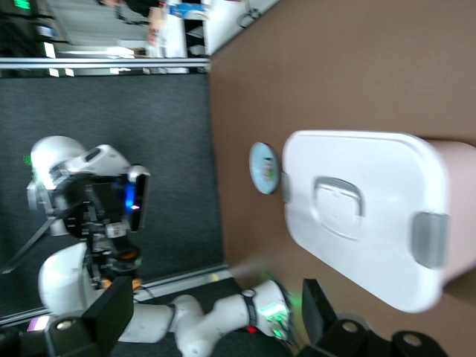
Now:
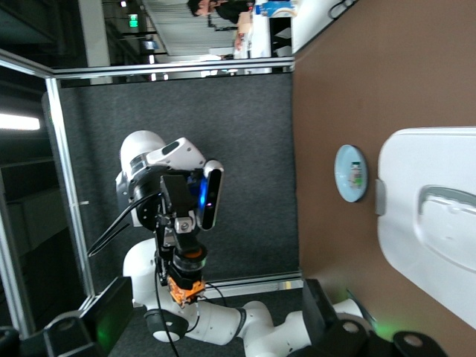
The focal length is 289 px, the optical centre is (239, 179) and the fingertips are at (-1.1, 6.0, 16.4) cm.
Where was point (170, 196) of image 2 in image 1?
[102, 204]
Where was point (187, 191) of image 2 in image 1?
[116, 197]
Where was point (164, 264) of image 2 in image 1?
[98, 268]
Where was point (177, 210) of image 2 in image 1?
[110, 216]
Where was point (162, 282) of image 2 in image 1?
[96, 286]
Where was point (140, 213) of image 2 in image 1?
[66, 222]
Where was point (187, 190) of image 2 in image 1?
[116, 196]
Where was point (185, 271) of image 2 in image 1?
[122, 271]
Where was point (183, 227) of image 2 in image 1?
[116, 232]
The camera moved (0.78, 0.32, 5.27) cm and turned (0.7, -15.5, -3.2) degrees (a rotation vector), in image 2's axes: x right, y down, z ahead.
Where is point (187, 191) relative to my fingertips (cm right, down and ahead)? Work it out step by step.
Same point in image 1: (116, 197)
Lens distortion: small
Without the rotation = (116, 197) rotated by (-0.7, 15.5, 3.2) degrees = (200, 195)
Shift in x = 200 - 187 = 13 px
Pixels from centre = 200 - 239 = -39 px
Depth = (focal length · move right - pixels from centre · move ahead) / shift = (289 · 0.78 - (-39) · 5.27) / 13 = (225.42 - (-205.53)) / 13 = 430.95 / 13 = 33.1 cm
Right of the camera = (x - centre x) · depth / focal length = (187 - 239) · 33.1 / 289 = -6.0 cm
Down from the camera = (y - centre y) · depth / focal length = (191 - 179) · 33.1 / 289 = 1.4 cm
From the fingertips = (right, down, depth) - fingertips = (-6.0, 1.4, 33.1) - (-1.1, 6.0, 16.4) = (-4.9, -4.6, 16.7) cm
Would the fingertips close on that exact spot? no
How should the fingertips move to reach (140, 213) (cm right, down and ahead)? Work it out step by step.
Same point in image 1: (66, 222)
Lens distortion: small
Without the rotation = (66, 222) rotated by (-0.7, 15.5, 3.2) degrees = (157, 214)
Shift in x = 157 - 140 = 17 px
Pixels from centre = 157 - 239 = -82 px
Depth = (focal length · move right - pixels from centre · move ahead) / shift = (289 · 0.78 - (-82) · 5.27) / 17 = (225.42 - (-432.14)) / 17 = 657.56 / 17 = 38.7 cm
Right of the camera = (x - centre x) · depth / focal length = (140 - 239) · 38.7 / 289 = -13.3 cm
Down from the camera = (y - centre y) · depth / focal length = (213 - 179) · 38.7 / 289 = 4.6 cm
From the fingertips = (right, down, depth) - fingertips = (-13.3, 4.6, 38.7) - (-1.1, 6.0, 16.4) = (-12.2, -1.4, 22.3) cm
Would the fingertips close on that exact spot? no
